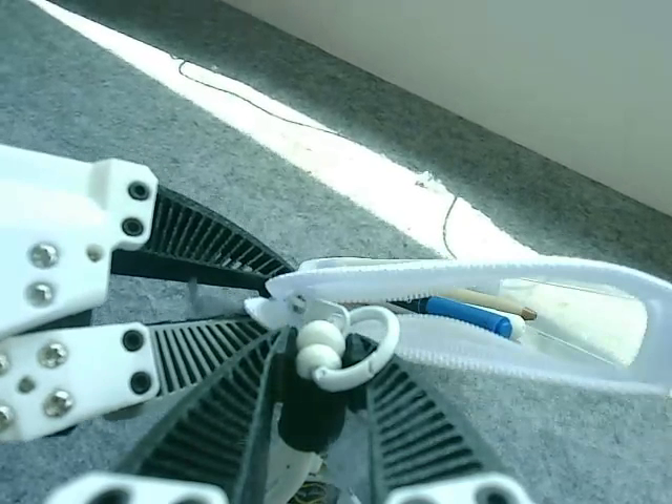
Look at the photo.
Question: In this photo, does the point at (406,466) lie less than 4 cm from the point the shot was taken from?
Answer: no

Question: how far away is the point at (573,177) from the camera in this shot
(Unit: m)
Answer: 0.463 m

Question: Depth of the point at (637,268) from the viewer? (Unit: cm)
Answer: 39.3 cm

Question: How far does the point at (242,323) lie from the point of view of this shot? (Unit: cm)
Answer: 13.9 cm

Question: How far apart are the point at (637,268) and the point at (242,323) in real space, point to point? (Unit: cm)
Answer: 37.1 cm

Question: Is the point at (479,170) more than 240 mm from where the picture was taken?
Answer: yes

